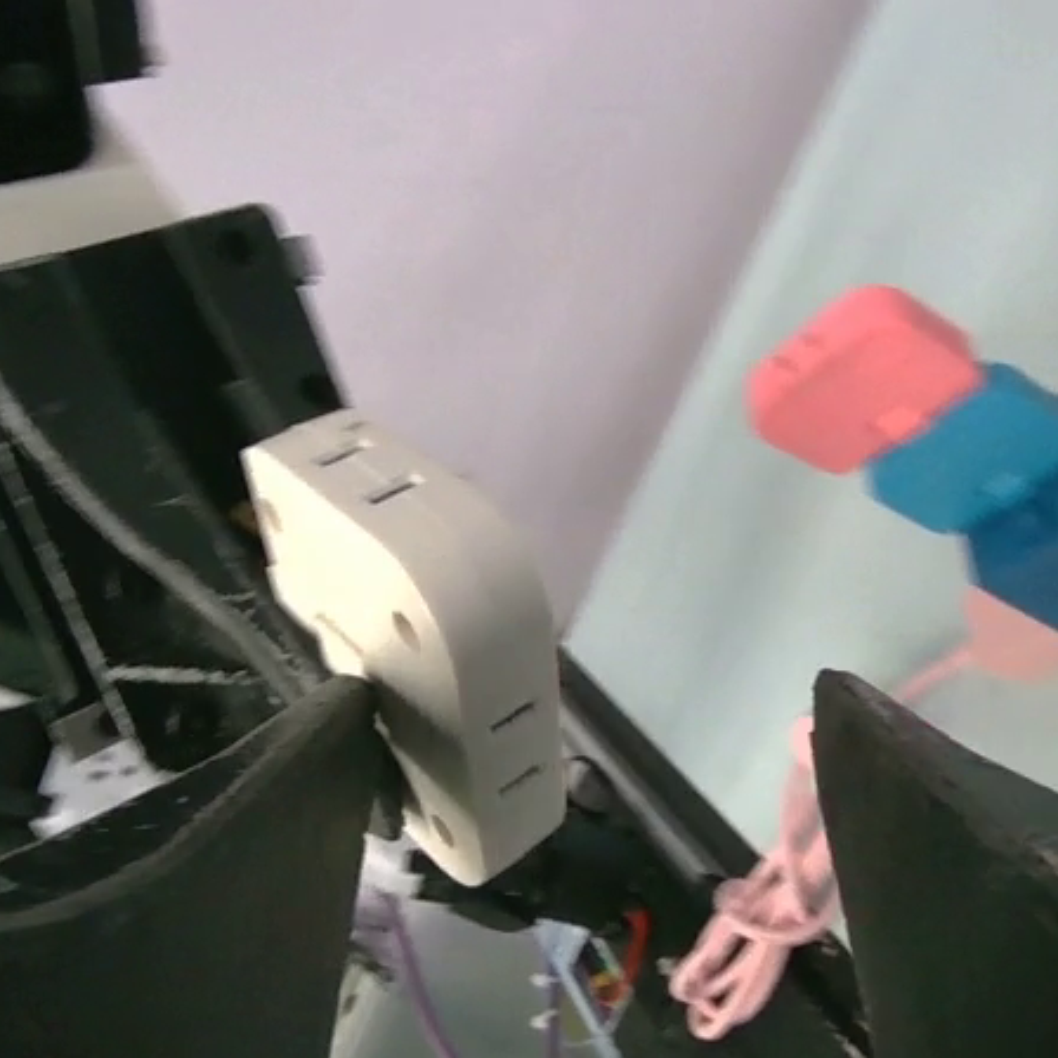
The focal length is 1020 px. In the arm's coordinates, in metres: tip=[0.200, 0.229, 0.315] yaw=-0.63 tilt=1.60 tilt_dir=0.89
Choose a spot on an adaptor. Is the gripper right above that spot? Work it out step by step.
Adaptor: at (405, 577)
Where the gripper would land: (595, 687)
Offset right in the image ≈ 0.012 m (measured parallel to the ground, though from here the point appears left of the landing spot)
Offset up in the image ≈ -0.006 m (measured parallel to the ground, though from here the point appears above the landing spot)
Image right, in the arm's axes = (cos(yaw), sin(yaw)) = (cos(-0.63), sin(-0.63)) = (0.808, -0.589)
Image up, in the arm's axes = (-sin(yaw), cos(yaw)) = (0.589, 0.808)
Move = offset right × image right + offset up × image up = 0.012 × (0.808, -0.589) + (-0.006) × (0.589, 0.808) = (0.006, -0.012) m
New position = tip + move = (0.200, 0.229) + (0.006, -0.012) = (0.206, 0.217) m
Distance to move = √(0.006² + (-0.012)²) = 0.013 m
Lined up (within 0.02 m)? 0.013 < 0.02, so yes
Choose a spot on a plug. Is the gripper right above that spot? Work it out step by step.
Plug: at (872, 367)
Where the gripper would land: (595, 687)
Offset right in the image ≈ -0.007 m (measured parallel to the ground, though from here the point appears right of the landing spot)
Offset up in the image ≈ 0.172 m
Image right, in the arm's axes = (cos(yaw), sin(yaw)) = (cos(-0.63), sin(-0.63)) = (0.808, -0.589)
Image up, in the arm's axes = (-sin(yaw), cos(yaw)) = (0.589, 0.808)
Move = offset right × image right + offset up × image up = -0.007 × (0.808, -0.589) + 0.172 × (0.589, 0.808) = (0.096, 0.143) m
New position = tip + move = (0.200, 0.229) + (0.096, 0.143) = (0.296, 0.372) m
Distance to move = √(0.096² + 0.143²) = 0.172 m
Lined up (within 0.02 m)? 0.172 ≥ 0.02, so no
